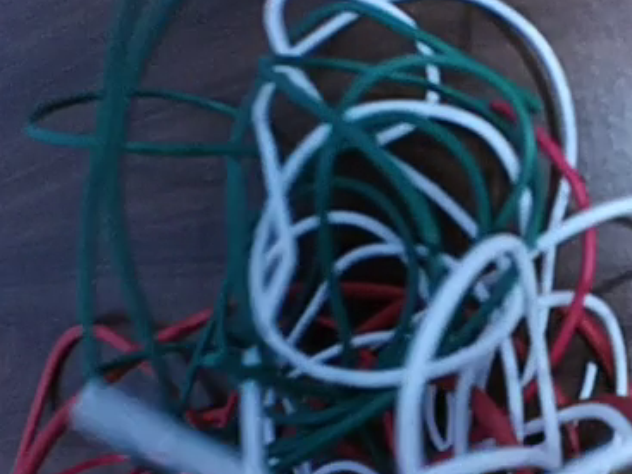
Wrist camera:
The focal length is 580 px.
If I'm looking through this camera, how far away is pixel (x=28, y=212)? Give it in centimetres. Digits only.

15.2

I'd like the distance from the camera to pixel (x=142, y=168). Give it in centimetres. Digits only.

13.7

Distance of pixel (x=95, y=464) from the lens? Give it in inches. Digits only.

6.0

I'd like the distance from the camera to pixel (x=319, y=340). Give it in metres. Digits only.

0.115

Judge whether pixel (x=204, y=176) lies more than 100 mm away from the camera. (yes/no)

yes

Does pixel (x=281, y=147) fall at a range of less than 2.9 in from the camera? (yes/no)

no

